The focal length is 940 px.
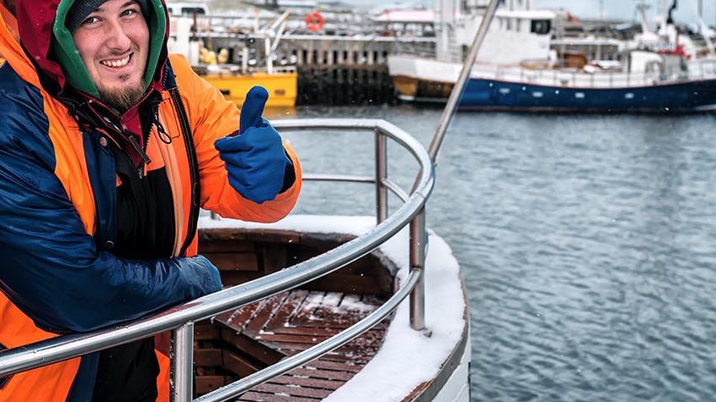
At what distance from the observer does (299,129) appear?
508 cm

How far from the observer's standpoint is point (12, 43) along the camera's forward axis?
82.7 inches

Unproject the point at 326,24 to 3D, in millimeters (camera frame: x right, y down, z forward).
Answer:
(-2192, -12118, 64330)

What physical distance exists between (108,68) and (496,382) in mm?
9263

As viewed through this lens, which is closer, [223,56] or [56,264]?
[56,264]

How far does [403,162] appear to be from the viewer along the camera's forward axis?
28.2 metres

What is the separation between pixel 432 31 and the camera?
62.7 metres

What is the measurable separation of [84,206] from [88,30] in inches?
16.1

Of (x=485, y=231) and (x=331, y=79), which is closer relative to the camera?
(x=485, y=231)

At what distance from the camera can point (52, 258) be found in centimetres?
199

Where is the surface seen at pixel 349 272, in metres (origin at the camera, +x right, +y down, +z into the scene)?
(-0.05, 0.39, 5.13)

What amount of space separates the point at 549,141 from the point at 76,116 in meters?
34.3

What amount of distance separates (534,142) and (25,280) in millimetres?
33908

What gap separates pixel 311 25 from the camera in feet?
164

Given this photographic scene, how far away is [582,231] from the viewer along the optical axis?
19.2 meters

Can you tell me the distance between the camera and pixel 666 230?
19.7 metres

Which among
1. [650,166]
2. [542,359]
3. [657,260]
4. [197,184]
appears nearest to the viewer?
[197,184]

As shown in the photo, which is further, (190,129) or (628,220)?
(628,220)

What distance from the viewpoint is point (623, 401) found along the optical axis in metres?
10.5

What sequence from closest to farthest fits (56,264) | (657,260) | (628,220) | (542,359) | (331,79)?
(56,264)
(542,359)
(657,260)
(628,220)
(331,79)

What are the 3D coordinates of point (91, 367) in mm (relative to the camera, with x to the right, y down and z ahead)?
(-641, 402, 2219)

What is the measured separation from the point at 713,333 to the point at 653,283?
2370 mm

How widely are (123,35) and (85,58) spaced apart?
0.10 metres
